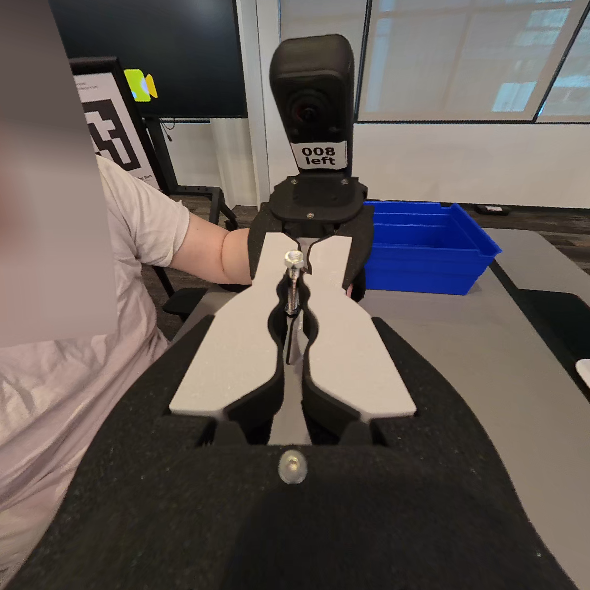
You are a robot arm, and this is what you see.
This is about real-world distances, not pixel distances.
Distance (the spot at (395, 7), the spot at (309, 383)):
299.3 centimeters.
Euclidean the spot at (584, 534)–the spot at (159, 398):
37.8 centimeters.
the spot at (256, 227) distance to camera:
18.9 centimeters.
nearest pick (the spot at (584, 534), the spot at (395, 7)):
The spot at (584, 534).
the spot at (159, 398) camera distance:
6.5 centimeters.
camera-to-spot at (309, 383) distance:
7.0 centimeters.
